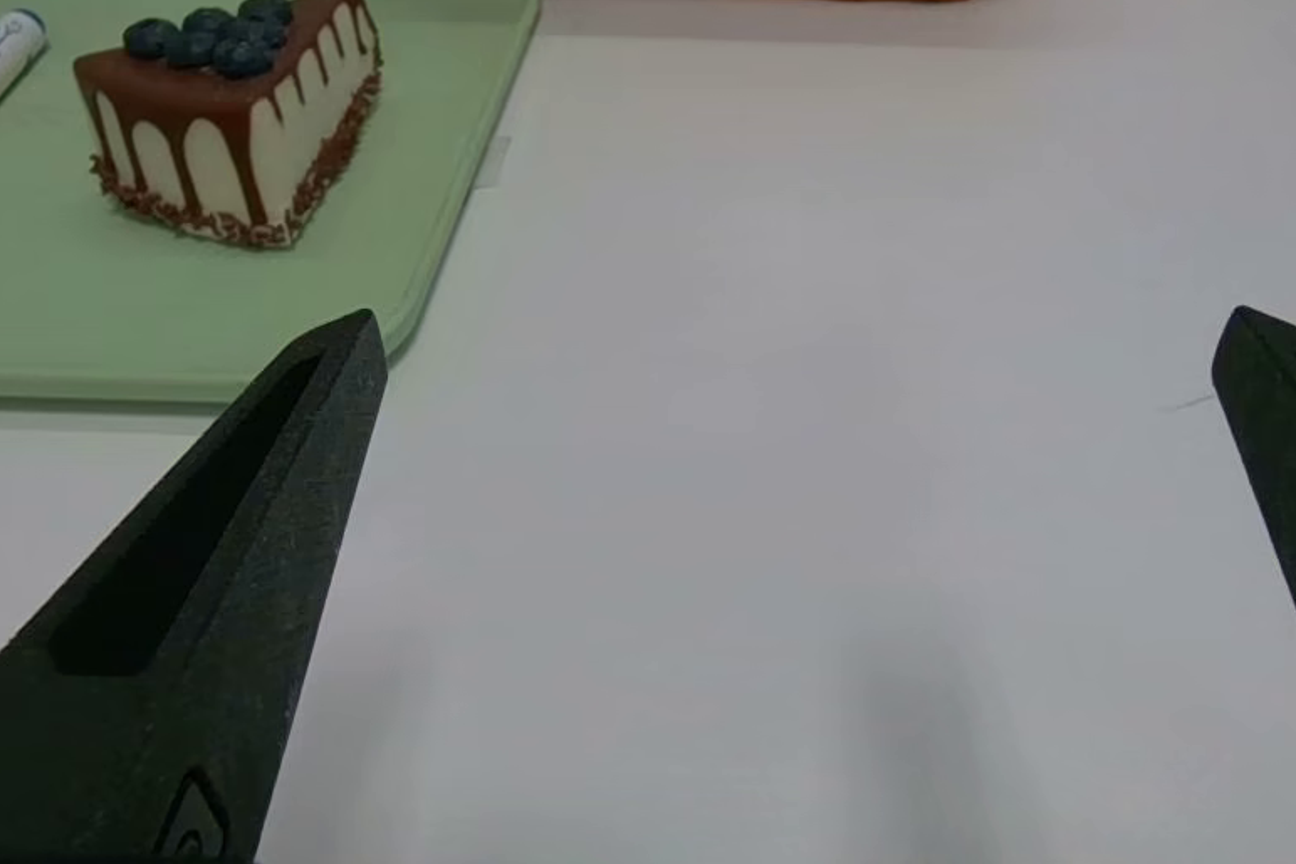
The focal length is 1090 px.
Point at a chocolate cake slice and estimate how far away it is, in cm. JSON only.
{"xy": [227, 101], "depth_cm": 28.7}
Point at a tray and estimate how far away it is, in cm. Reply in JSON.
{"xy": [32, 297], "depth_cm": 30.0}
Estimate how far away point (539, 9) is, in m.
0.435
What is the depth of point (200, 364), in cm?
27.9
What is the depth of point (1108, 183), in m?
0.339
